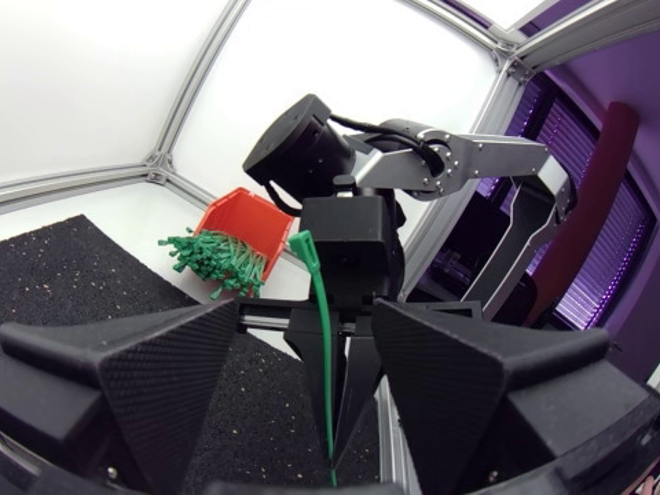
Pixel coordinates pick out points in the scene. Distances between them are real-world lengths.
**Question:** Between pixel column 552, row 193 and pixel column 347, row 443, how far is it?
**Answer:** around 0.304 m

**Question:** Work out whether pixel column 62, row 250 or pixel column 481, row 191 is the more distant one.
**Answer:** pixel column 481, row 191

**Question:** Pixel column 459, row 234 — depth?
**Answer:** around 1.795 m

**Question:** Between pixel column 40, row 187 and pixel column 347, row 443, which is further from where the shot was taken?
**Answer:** pixel column 40, row 187

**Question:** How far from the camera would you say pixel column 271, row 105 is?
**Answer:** around 0.718 m

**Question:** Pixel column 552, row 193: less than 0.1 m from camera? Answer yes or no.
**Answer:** no

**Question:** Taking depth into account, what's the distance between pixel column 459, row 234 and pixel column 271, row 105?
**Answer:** around 1.459 m

